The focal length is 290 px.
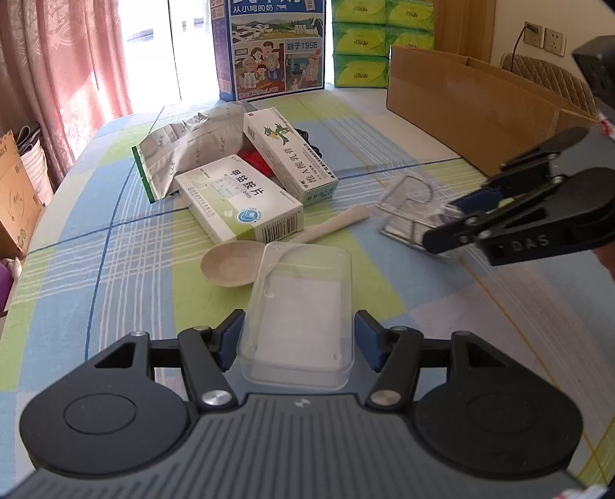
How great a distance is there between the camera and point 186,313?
7.04 inches

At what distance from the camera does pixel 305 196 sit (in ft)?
0.829

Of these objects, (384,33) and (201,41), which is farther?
(201,41)

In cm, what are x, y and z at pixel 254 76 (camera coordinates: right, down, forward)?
(-10.2, -33.9, 48.8)

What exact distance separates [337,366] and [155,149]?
284 millimetres

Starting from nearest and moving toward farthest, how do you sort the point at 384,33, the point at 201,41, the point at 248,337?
the point at 248,337 < the point at 384,33 < the point at 201,41

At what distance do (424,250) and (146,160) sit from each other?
291mm

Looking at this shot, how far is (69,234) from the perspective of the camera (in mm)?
237

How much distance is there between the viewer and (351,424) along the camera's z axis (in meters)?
0.053

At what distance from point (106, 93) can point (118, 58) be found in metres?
0.193

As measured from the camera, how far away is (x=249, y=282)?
183mm

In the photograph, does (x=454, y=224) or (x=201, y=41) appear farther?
(x=201, y=41)

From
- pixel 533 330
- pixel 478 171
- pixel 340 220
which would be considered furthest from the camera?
pixel 478 171

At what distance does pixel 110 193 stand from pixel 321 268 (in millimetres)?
290

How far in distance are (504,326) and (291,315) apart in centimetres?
15.1

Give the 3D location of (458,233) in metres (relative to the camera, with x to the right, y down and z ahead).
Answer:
(0.096, -0.010, 0.165)

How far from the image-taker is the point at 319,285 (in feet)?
0.510

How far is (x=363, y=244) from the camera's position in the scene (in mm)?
228

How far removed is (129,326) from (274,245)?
0.386 ft

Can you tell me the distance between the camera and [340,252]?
0.560ft

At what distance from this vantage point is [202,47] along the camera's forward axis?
124.9 cm

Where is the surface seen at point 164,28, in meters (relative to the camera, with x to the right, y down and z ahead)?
(-0.744, -1.162, 1.036)

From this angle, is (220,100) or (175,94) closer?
(220,100)
